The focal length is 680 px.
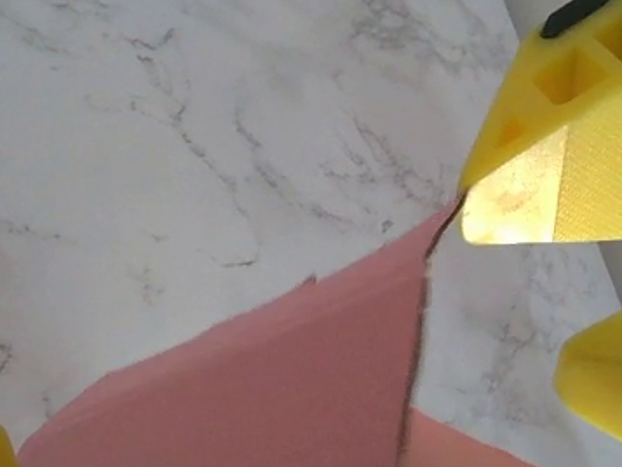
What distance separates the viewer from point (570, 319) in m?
0.544

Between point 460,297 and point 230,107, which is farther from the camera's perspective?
point 460,297

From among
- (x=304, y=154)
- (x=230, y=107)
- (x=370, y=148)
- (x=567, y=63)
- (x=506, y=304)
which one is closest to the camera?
(x=567, y=63)

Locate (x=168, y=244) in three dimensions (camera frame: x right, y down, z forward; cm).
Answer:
(-4.9, 0.4, 23.8)

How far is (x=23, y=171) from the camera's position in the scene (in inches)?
8.07

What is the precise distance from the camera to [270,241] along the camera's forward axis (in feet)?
0.928

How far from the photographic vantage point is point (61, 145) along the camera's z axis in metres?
0.219

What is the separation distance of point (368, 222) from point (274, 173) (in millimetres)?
68

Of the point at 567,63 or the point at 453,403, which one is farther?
the point at 453,403

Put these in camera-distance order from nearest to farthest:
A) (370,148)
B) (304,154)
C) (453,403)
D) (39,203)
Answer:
(39,203) → (304,154) → (453,403) → (370,148)

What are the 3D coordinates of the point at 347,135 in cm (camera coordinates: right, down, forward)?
(2.0, -5.2, 36.6)

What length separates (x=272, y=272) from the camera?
27.6 centimetres

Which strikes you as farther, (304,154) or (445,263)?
(445,263)

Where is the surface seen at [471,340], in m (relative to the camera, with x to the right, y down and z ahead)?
(0.093, 0.062, 0.390)

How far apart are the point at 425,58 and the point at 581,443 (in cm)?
29.5

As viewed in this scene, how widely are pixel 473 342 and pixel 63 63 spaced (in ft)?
0.877

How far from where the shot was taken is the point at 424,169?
42.6cm

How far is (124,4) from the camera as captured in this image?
267 millimetres

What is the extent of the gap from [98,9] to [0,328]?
0.426ft

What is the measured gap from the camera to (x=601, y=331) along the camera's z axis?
0.089 meters

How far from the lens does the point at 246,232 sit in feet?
0.895

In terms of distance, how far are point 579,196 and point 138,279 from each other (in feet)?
0.481

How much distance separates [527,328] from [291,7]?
0.262m
